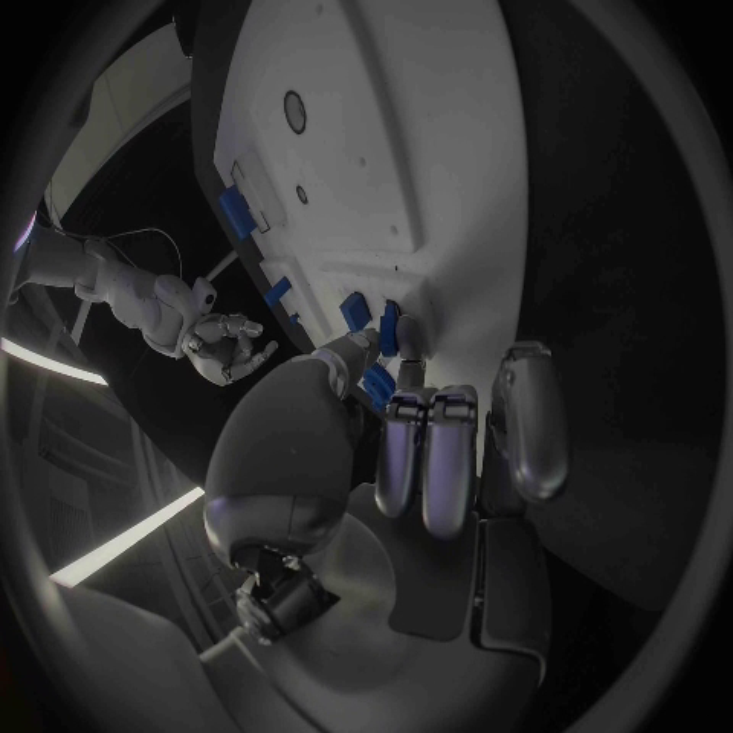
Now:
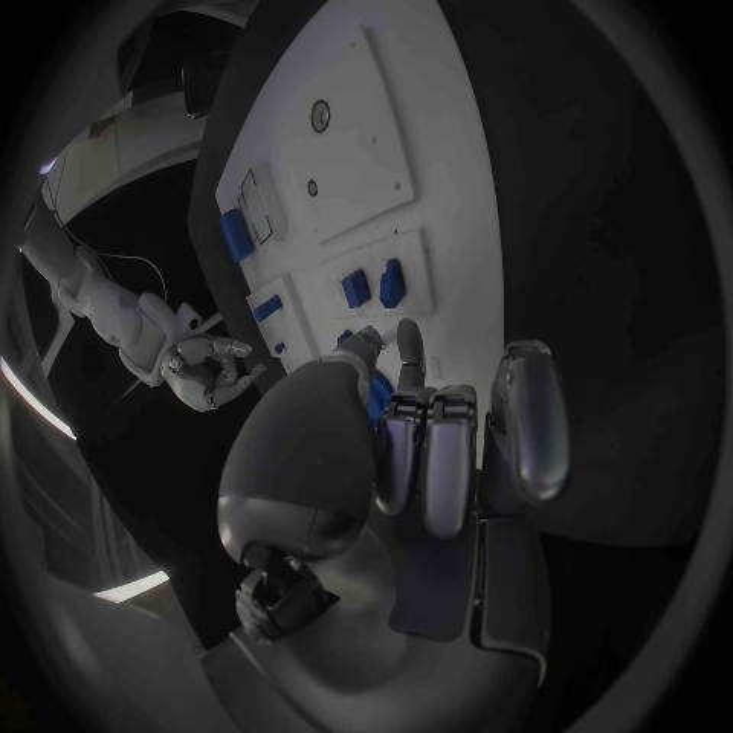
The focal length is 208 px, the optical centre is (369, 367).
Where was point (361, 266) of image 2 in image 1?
[361, 290]
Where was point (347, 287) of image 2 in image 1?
[345, 315]
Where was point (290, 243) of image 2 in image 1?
[292, 233]
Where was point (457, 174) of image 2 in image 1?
[476, 232]
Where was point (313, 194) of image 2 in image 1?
[304, 202]
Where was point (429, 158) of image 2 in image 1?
[440, 196]
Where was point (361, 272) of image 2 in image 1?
[361, 296]
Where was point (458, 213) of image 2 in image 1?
[472, 279]
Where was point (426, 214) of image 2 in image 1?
[432, 264]
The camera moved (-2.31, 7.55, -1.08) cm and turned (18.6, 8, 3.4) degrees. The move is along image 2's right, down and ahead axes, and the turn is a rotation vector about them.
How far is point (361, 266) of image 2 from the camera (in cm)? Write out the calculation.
Match in image 1: (361, 290)
Lens distortion: too large to triangulate
Estimated depth ~ 17.2 cm
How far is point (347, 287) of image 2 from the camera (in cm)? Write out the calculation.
Match in image 1: (345, 315)
Lens distortion: too large to triangulate
Estimated depth ~ 17.1 cm
